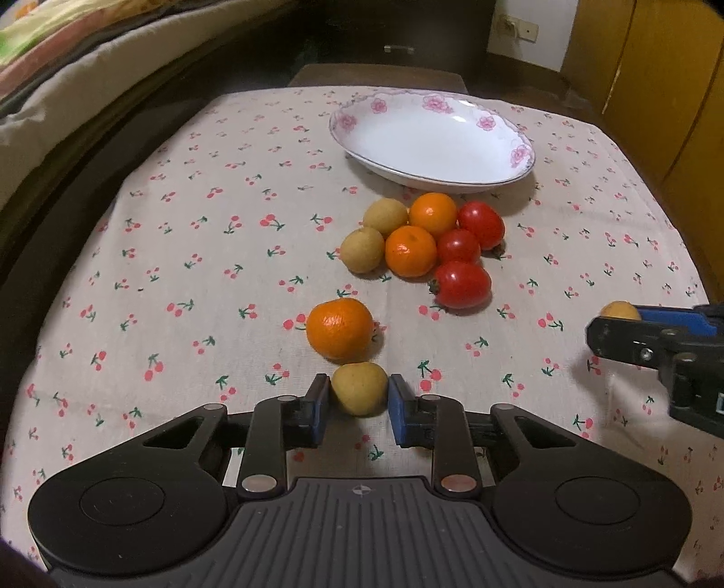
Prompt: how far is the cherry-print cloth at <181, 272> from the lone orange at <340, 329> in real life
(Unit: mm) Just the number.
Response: 132

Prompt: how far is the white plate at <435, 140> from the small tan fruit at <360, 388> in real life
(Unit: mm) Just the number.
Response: 269

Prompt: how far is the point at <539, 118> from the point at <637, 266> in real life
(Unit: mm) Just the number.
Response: 263

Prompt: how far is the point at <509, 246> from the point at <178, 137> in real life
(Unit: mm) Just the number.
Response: 375

